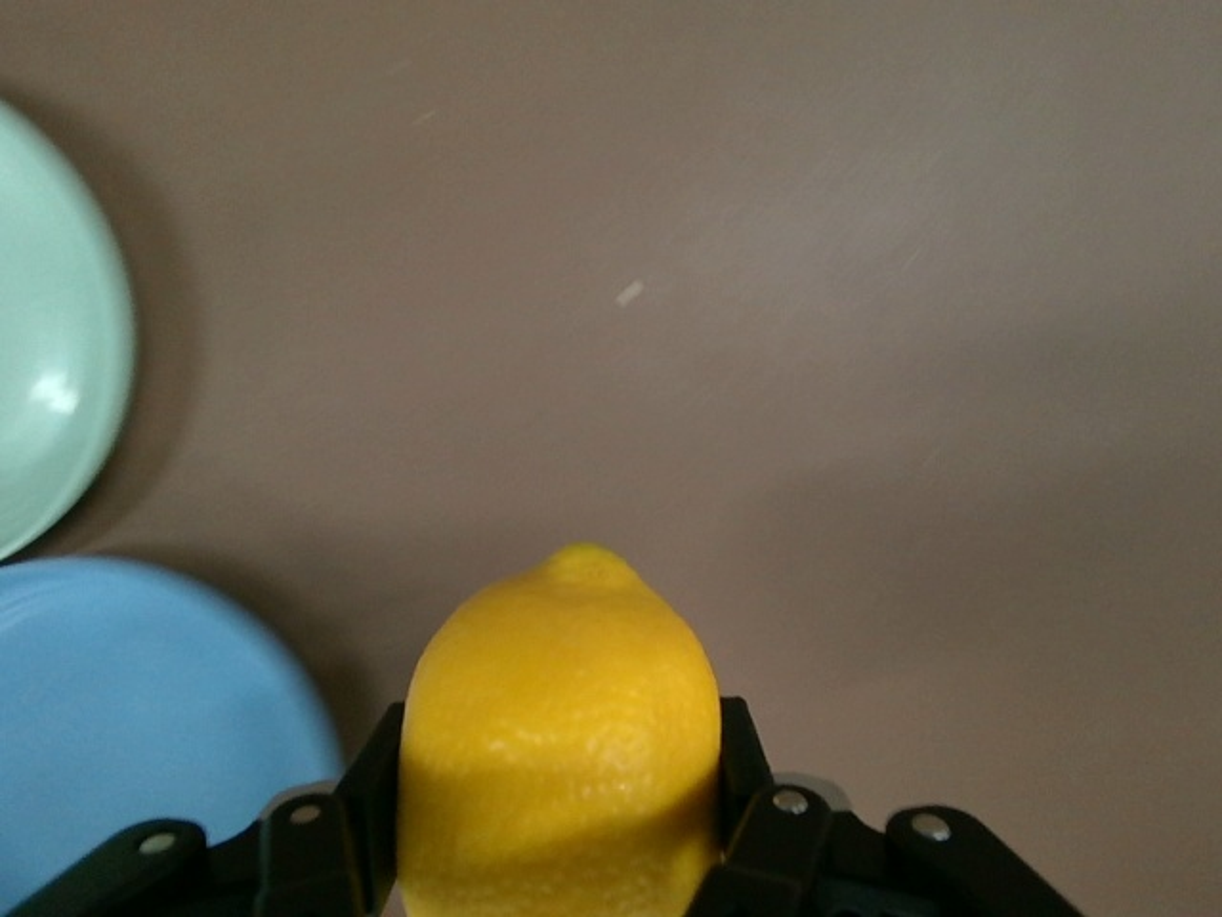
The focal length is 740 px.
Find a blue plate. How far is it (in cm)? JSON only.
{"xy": [149, 702], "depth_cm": 30.1}
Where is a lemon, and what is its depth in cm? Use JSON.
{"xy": [562, 725], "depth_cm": 11.3}
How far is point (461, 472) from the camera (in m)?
0.307
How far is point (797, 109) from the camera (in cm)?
29.9
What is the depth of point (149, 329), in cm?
30.0
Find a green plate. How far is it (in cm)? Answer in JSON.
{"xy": [65, 297], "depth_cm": 29.3}
